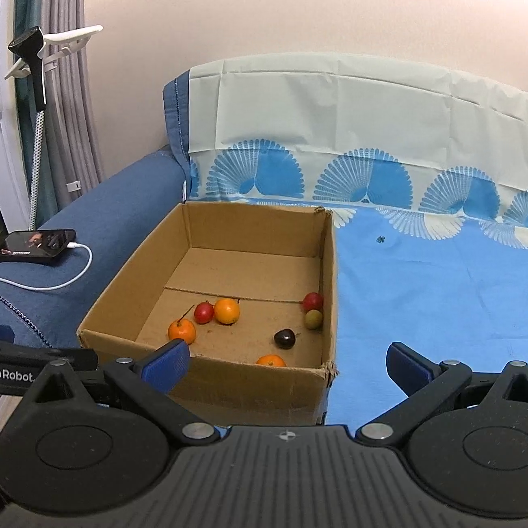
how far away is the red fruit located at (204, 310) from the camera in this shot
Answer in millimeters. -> Maybe 436 millimeters.
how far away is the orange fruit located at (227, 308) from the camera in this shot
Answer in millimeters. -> Maybe 433 millimeters.
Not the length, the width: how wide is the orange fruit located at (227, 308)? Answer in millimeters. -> 37 millimeters wide.
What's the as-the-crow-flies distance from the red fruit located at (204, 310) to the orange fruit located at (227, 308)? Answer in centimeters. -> Best guess: 3.5 centimeters.
